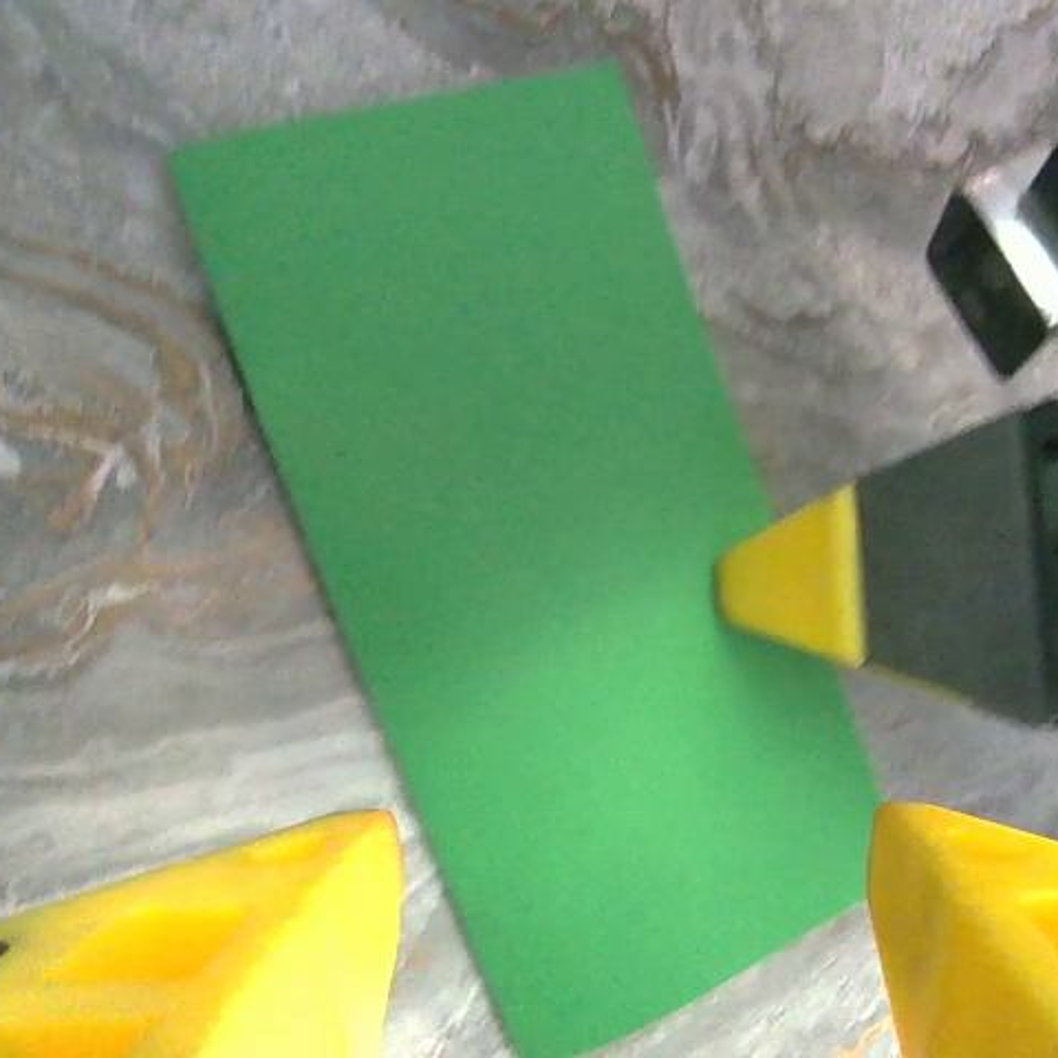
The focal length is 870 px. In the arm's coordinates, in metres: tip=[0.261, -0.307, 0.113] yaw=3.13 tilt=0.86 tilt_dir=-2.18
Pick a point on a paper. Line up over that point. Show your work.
Paper: pixel (472, 353)
Spot straight below the gripper: (365, 799)
Offset right in the image ≈ 0.010 m
Offset up in the image ≈ 0.090 m
Image right, in the arm's axes = (cos(yaw), sin(yaw)) = (cos(3.13), sin(3.13)) = (-1.000, 0.012)
Image up, in the arm's axes = (-sin(yaw), cos(yaw)) = (-0.012, -1.000)
Move = offset right * image right + offset up * image up = 0.010 * (-1.000, 0.012) + 0.090 * (-0.012, -1.000) = (-0.011, -0.090) m
New position = tip + move = (0.261, -0.307) + (-0.011, -0.090) = (0.250, -0.397) m
Distance to move = sqrt((-0.011)^2 + (-0.090)^2) = 0.091 m
Lined up before the move (within 0.02 m)? 0.091 >= 0.02, so no
